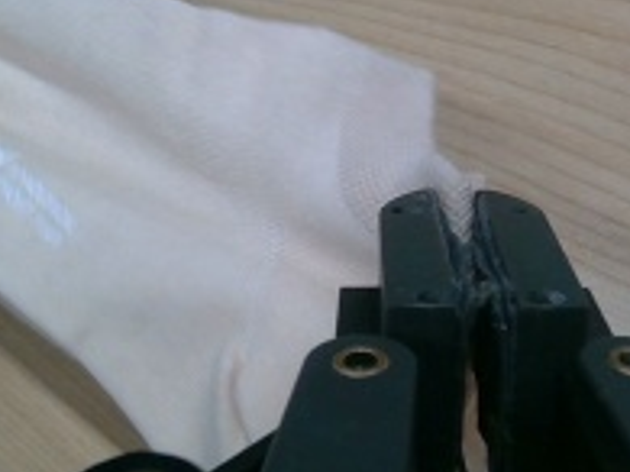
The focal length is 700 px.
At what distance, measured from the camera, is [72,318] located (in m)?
0.14

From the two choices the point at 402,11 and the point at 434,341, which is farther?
the point at 402,11

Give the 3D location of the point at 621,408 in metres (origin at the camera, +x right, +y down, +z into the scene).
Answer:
(0.028, 0.016, 0.062)

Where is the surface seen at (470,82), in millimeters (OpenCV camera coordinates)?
(43, -43, 190)

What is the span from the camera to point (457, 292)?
0.259ft

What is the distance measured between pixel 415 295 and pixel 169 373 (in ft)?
0.18

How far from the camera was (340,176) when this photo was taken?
112 millimetres

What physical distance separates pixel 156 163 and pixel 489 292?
0.285ft

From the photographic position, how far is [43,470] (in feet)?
0.57

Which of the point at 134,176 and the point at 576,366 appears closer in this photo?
the point at 576,366

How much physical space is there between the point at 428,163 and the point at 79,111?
0.311 ft

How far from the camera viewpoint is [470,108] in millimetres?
185

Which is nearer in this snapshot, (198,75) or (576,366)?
(576,366)

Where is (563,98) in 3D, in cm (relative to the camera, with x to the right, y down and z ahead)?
(6.5, -3.6, 17.6)

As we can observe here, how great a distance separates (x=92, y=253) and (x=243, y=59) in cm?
4.9

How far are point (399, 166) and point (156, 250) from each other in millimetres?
52

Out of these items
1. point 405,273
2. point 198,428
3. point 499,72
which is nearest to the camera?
point 405,273

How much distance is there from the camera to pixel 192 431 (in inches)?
4.34

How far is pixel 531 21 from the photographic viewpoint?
0.634 feet

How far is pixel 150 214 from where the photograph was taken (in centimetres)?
14.2

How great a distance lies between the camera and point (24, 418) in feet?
0.60

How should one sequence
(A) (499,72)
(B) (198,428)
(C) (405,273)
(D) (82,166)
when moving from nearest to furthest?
(C) (405,273), (B) (198,428), (D) (82,166), (A) (499,72)
